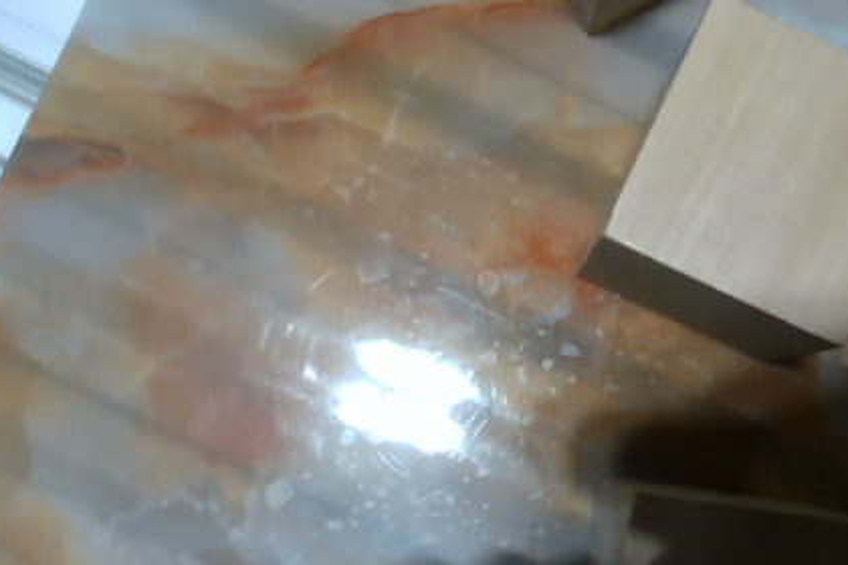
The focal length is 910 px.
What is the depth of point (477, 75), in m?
0.259
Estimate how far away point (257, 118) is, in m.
0.255
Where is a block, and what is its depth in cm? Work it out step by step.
Pixel: (780, 162)
Endpoints: (701, 331), (835, 51)
Size in pixels = sqrt((835 - 701)^2 + (331 - 51)^2) = 310 px
True size ≈ 7.5 cm
Distance = focal length * true size / size in pixels = 910 * 7.5 / 310 = 22.0 cm
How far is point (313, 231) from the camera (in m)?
0.254
